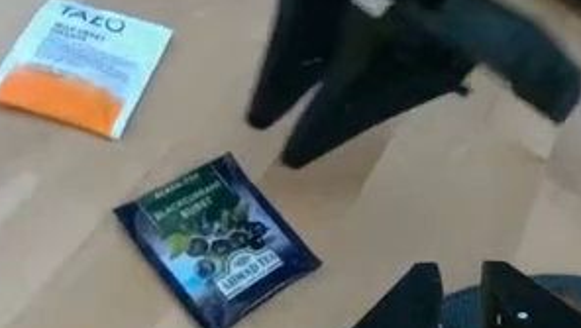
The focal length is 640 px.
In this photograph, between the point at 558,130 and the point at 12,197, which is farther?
the point at 558,130

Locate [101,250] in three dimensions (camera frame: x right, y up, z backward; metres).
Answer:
(-0.083, -0.039, -0.297)

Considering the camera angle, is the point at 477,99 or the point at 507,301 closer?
the point at 507,301

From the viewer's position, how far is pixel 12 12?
14.41 inches

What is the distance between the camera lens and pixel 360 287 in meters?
0.311

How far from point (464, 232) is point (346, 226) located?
0.068 metres

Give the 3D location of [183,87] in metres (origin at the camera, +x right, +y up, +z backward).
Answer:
(-0.057, 0.042, -0.362)

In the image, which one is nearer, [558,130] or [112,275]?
[112,275]

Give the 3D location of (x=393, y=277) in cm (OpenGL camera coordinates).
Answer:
(5.3, -5.8, -31.8)

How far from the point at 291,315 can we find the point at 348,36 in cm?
13.2

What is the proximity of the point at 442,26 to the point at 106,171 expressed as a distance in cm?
18.8

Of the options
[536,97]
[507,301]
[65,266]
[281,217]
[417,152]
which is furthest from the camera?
[417,152]

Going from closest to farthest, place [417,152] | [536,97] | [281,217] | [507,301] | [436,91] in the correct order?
[507,301]
[536,97]
[436,91]
[281,217]
[417,152]

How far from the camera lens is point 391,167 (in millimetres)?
358

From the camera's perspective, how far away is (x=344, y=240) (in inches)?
12.82

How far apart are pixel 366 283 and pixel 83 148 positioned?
0.502ft

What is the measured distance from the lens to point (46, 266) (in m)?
0.288

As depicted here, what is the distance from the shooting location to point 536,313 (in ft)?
0.261

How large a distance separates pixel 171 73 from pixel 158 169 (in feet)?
0.214

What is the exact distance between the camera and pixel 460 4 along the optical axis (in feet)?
0.649

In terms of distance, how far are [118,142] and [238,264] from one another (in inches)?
3.52

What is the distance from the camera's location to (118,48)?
0.363 m

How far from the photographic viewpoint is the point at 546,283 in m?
0.333
